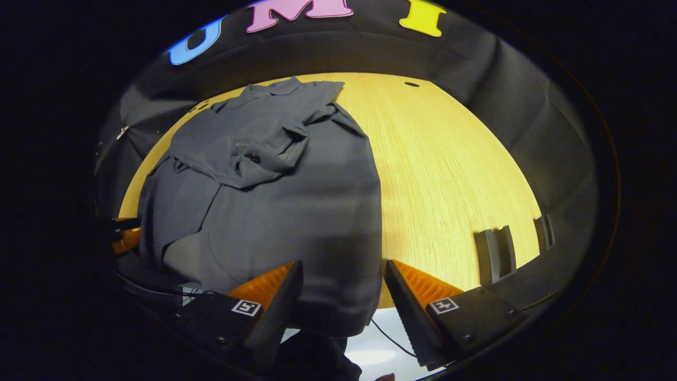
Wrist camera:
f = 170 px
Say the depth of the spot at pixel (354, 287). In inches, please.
That's 4.9 inches.
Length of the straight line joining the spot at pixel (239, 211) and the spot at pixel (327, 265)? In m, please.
Around 0.117 metres.
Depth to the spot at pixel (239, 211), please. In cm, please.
It's roughly 16.7 centimetres from the lens.
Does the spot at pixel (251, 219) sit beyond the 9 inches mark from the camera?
Nope
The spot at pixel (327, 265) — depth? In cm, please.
Looks like 13.6 centimetres.
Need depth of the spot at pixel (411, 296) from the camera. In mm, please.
It's about 80 millimetres away.
